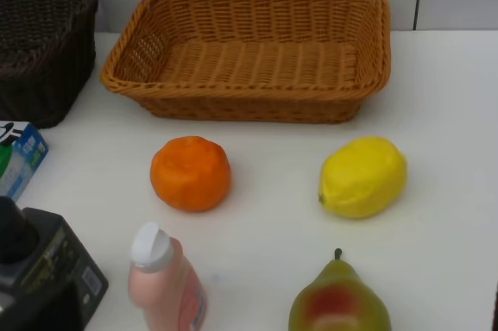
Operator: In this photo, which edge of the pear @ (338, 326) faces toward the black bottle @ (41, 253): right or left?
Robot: left
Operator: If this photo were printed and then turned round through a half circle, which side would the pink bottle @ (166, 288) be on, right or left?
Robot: right
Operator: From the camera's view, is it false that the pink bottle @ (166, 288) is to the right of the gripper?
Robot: yes
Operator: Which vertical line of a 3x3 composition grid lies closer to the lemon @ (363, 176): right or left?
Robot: right
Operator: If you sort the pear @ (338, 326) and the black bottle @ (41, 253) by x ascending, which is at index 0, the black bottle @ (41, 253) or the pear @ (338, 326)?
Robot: the black bottle
